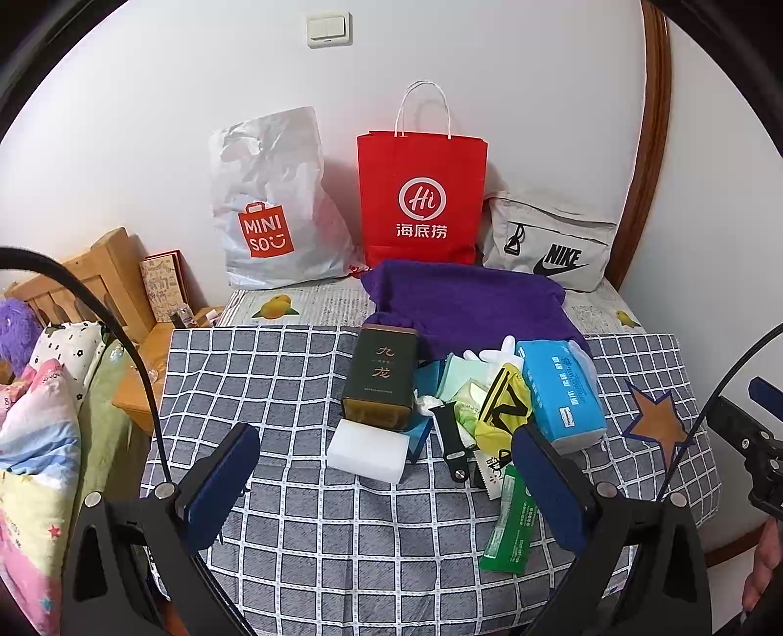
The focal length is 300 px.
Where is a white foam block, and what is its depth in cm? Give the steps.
Position in the image: (360, 449)
Endpoints: (330, 441), (405, 461)
Span in the image = √((405 - 330)² + (461 - 441)²) = 78 px
Actual span ≈ 8.1 cm
Depth = focal length × actual span / span in the image = 300 × 8.1 / 78 = 31.2 cm
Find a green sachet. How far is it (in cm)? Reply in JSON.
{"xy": [507, 551], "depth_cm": 24.0}
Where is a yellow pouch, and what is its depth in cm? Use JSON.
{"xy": [507, 407], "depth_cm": 32.7}
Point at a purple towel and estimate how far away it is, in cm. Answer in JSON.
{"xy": [460, 307], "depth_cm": 51.8}
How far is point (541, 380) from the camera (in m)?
0.34
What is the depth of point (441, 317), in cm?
50.0
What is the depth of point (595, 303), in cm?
56.2
